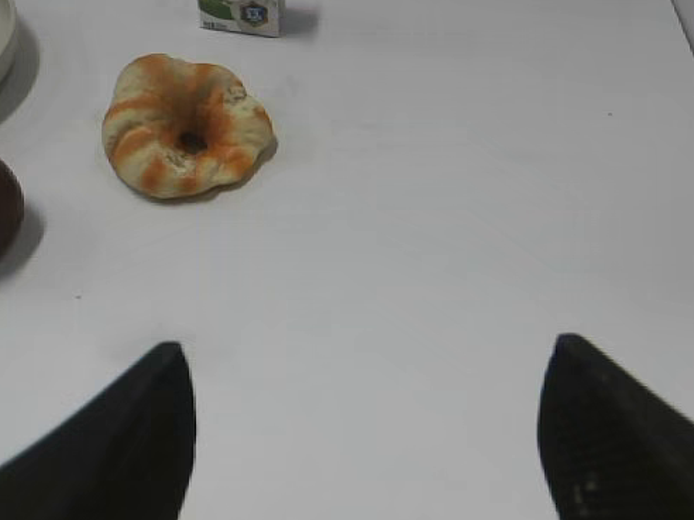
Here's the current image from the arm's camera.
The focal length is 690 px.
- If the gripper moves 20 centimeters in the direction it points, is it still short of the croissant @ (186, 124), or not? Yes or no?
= Yes
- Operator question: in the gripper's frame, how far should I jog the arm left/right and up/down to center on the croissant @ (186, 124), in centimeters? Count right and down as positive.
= (-10.7, 3.0)
